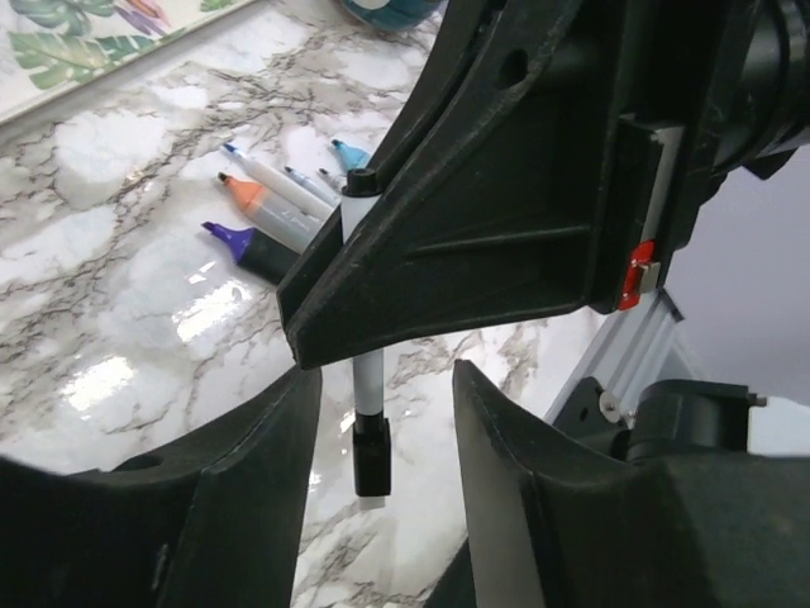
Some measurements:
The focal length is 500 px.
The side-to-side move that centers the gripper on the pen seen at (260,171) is 91 mm to the left.
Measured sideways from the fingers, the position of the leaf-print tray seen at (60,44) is 192 mm to the left.
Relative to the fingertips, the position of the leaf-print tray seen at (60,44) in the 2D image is higher.
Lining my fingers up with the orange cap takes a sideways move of 95 mm to the left.
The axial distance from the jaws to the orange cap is 176 mm.
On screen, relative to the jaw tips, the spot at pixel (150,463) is lower.
